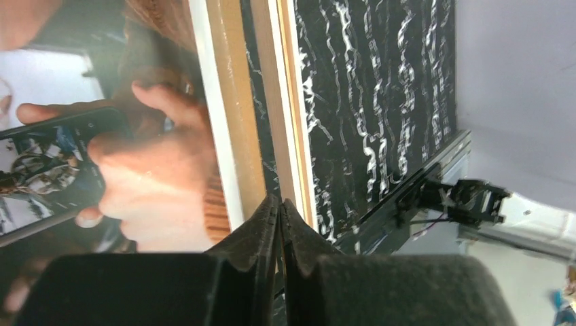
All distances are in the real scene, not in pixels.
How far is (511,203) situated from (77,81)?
2.068 ft

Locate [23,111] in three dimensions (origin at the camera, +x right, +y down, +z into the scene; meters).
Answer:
(-0.172, -0.036, 0.192)

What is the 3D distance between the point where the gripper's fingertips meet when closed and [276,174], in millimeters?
205

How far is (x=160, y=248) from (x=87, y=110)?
0.433 feet

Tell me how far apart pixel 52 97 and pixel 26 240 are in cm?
10.2

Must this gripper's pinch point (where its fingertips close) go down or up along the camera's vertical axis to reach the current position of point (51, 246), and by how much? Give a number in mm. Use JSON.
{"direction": "down", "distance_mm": 41}

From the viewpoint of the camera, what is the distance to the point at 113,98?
0.23 m

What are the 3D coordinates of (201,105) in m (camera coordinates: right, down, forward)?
(-0.076, -0.056, 0.273)

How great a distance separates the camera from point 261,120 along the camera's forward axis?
12.93 inches

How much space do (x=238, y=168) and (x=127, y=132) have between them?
0.370 feet

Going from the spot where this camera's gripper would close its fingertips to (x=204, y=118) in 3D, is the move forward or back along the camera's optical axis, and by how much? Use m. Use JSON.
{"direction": "forward", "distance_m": 0.127}

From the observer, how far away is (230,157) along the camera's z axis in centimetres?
30.2

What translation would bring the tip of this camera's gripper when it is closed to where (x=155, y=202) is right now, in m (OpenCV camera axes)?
(-0.110, 0.014, 0.109)

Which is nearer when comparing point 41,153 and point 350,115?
point 41,153

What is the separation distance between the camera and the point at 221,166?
296mm

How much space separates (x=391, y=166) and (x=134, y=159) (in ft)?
1.44

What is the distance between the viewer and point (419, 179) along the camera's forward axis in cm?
62.4

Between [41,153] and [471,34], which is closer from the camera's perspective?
[41,153]

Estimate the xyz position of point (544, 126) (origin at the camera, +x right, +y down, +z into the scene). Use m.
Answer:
(0.598, -0.090, 0.662)

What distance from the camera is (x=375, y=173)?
0.51m

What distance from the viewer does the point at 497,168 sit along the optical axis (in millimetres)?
770

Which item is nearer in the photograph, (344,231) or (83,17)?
(83,17)

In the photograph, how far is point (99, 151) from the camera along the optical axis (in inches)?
8.82

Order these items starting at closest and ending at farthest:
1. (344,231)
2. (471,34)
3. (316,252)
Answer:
(316,252)
(344,231)
(471,34)

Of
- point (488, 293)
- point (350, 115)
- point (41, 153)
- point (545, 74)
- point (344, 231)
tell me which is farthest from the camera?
point (545, 74)

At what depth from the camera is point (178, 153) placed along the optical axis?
0.27 m

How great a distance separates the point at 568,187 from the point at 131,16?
3.028 feet
